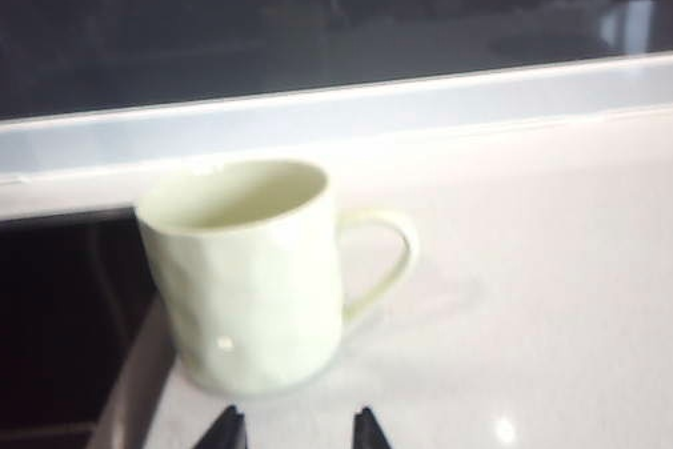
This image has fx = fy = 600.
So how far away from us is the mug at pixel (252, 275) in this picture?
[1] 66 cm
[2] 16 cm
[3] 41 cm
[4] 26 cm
[4]

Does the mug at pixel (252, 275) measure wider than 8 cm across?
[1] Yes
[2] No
[1]

